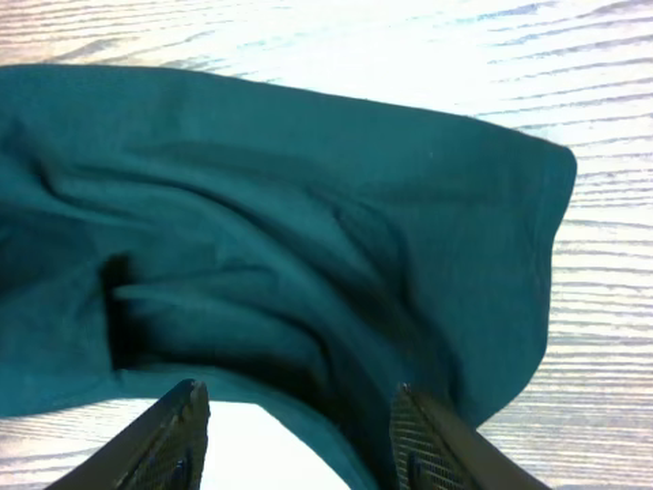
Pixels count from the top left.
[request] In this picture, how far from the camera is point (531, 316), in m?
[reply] approx. 0.265 metres
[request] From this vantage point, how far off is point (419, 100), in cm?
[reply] approx. 26.6 centimetres
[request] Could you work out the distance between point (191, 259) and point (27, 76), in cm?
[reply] approx. 16.2 centimetres
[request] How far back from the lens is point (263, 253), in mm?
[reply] approx. 271 millimetres
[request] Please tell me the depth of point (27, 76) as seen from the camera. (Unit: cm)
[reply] approx. 27.7 centimetres
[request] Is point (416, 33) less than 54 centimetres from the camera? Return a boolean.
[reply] true
